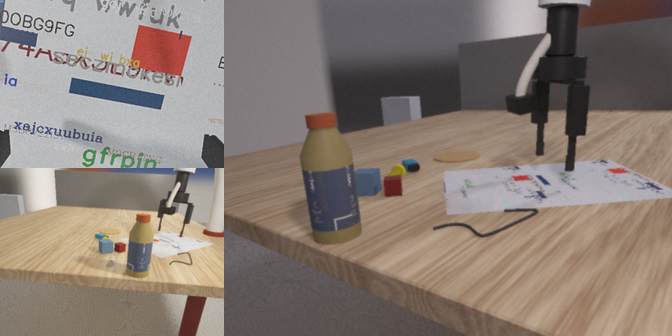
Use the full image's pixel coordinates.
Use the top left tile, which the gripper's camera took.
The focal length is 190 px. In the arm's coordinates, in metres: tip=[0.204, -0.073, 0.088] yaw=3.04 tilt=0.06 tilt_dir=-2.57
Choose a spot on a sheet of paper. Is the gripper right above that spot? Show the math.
Sheet of paper: at (98, 44)
Going straight down, the gripper lands at: (104, 116)
Offset right in the image ≈ -0.004 m
Offset up in the image ≈ 0.042 m
Image right, in the arm's axes = (cos(yaw), sin(yaw)) = (cos(3.04), sin(3.04)) = (-0.995, 0.101)
Image up, in the arm's axes = (-sin(yaw), cos(yaw)) = (-0.101, -0.995)
Move = offset right × image right + offset up × image up = -0.004 × (-0.995, 0.101) + 0.042 × (-0.101, -0.995) = (0.000, -0.042) m
New position = tip + move = (0.204, -0.073) + (0.000, -0.042) = (0.204, -0.115) m
Distance to move = √(0.000² + (-0.042)²) = 0.042 m
Lined up (within 0.02 m)? 0.042 ≥ 0.02, so no
